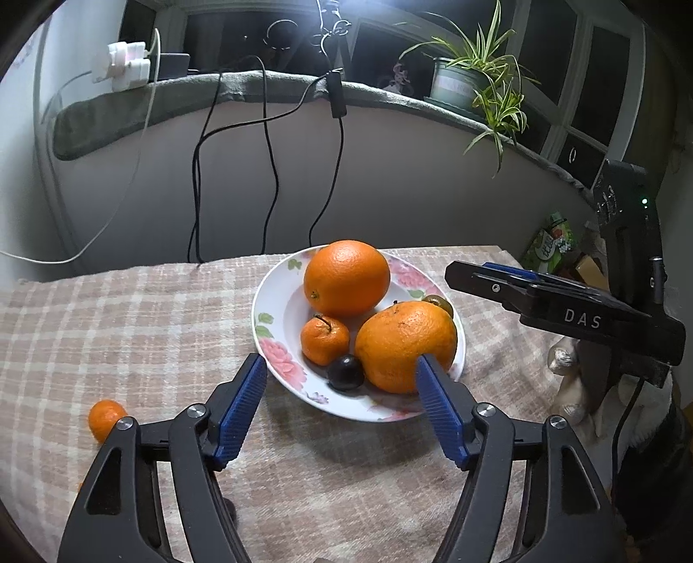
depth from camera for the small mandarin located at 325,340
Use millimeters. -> roughly 185 mm
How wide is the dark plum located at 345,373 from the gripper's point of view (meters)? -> roughly 0.027 m
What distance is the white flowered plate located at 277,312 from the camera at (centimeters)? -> roughly 21.0 cm
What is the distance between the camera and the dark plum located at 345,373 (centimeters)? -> roughly 17.1 cm
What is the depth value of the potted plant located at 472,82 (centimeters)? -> roughly 34.6 cm
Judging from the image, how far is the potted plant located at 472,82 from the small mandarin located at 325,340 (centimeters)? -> roughly 52.5 cm
